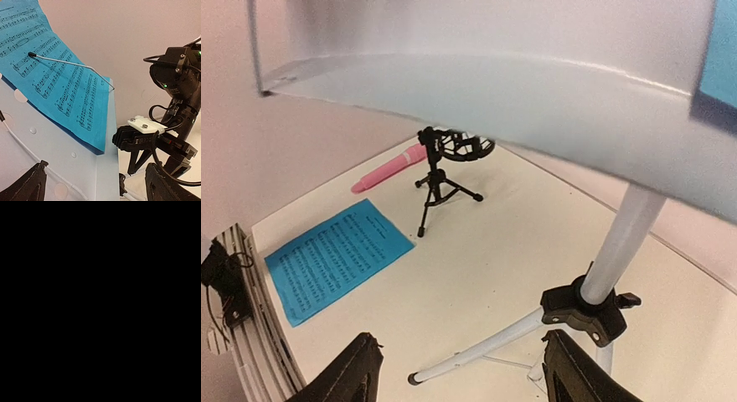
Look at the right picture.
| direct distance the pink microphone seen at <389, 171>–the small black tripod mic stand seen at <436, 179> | 198 mm |
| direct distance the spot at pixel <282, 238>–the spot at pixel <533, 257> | 576 mm |
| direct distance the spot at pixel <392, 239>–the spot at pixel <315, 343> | 264 mm |
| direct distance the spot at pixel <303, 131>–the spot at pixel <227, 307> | 454 mm |
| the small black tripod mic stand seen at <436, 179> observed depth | 586 mm |
